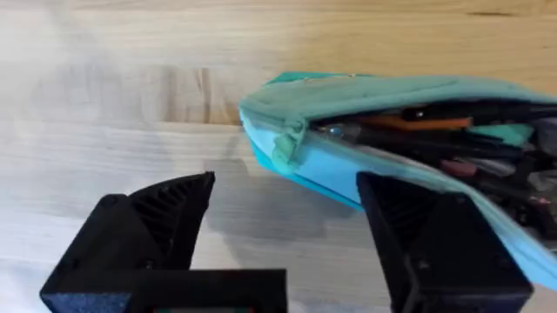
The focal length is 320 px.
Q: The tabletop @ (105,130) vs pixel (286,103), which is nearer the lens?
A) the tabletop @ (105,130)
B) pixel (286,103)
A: B) pixel (286,103)
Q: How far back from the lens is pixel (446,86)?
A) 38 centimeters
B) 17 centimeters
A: B) 17 centimeters
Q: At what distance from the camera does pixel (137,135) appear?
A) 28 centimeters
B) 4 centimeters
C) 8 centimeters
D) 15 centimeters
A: A) 28 centimeters
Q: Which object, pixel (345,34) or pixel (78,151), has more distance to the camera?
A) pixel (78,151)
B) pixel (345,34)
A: A) pixel (78,151)
